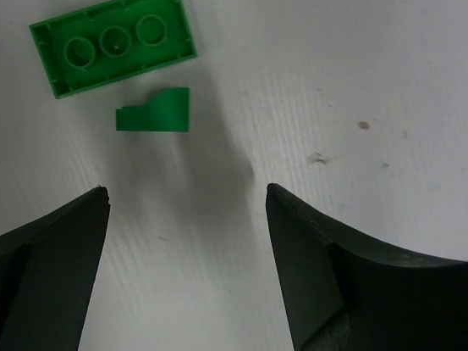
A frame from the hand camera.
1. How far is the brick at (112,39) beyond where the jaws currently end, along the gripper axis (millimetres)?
46
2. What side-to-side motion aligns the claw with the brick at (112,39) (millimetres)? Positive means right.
-31
